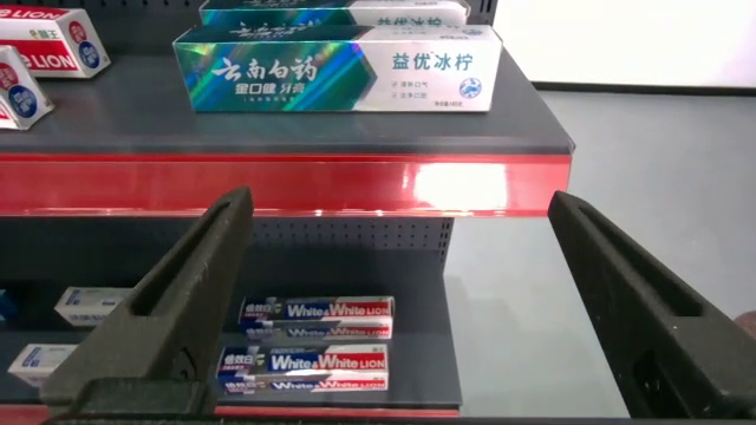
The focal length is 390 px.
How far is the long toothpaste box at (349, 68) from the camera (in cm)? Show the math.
Real size ~ 21.2 cm
Edges: (181, 68), (496, 68)
Size in pixels = 496 - 181 = 315 px
Distance from the camera = focal length * real size / size in pixels = 390 * 21.2 / 315 = 26.2 cm
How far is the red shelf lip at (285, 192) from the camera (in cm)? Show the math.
Real size ~ 4.1 cm
Edges: (285, 154), (285, 215)
Size in pixels = 215 - 154 = 61 px
Distance from the camera = focal length * real size / size in pixels = 390 * 4.1 / 61 = 26.2 cm
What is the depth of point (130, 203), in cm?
25.6
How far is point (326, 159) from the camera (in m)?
0.246
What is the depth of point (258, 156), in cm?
24.5
